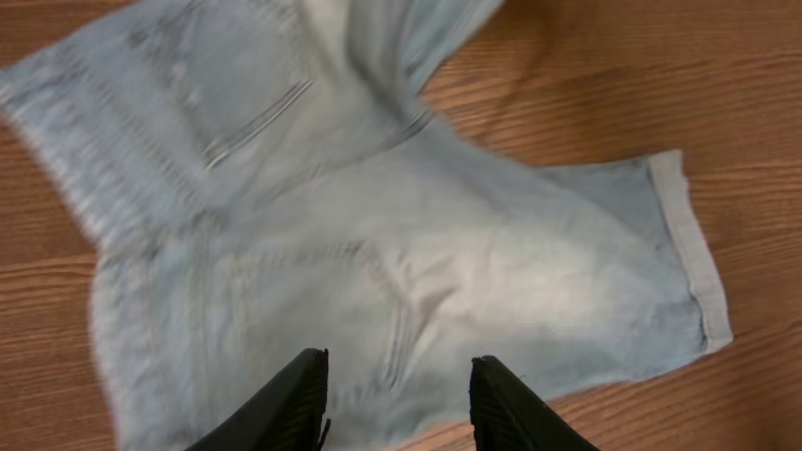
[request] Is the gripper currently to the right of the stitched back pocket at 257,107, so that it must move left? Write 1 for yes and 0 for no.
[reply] 1
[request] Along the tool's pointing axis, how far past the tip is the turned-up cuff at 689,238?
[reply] Roughly 11.3 inches.
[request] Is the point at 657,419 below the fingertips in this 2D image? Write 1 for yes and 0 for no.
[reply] 1.
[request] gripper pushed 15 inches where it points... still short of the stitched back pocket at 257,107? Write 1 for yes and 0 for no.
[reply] 0
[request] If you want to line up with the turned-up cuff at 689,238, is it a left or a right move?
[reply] The turned-up cuff at 689,238? right.
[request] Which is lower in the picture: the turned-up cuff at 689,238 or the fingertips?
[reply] In the picture, the fingertips appear lower than the turned-up cuff at 689,238.
